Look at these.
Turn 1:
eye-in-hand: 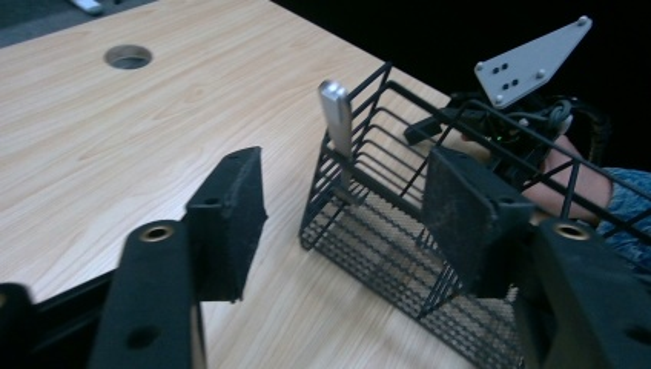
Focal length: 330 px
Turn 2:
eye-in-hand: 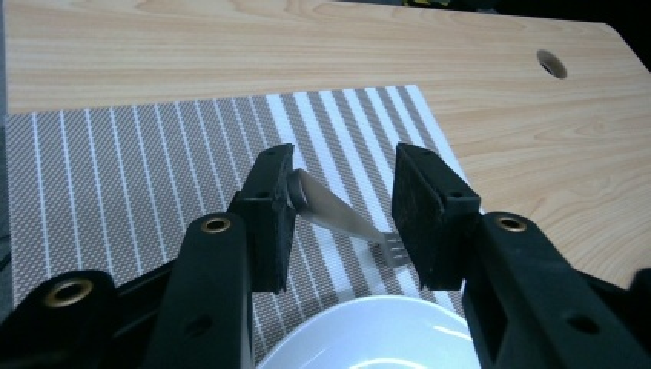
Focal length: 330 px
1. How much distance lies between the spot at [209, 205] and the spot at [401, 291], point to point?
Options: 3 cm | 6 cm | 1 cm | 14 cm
14 cm
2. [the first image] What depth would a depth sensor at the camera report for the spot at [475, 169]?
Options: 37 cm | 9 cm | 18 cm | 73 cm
9 cm
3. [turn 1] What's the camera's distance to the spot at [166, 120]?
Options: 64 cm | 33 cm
33 cm
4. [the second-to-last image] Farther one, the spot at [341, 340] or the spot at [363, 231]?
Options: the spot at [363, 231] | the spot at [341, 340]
the spot at [363, 231]
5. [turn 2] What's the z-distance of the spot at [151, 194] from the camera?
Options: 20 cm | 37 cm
20 cm
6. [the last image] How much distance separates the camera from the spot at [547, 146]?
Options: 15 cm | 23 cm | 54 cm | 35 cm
35 cm
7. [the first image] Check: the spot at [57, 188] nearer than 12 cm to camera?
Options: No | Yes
No
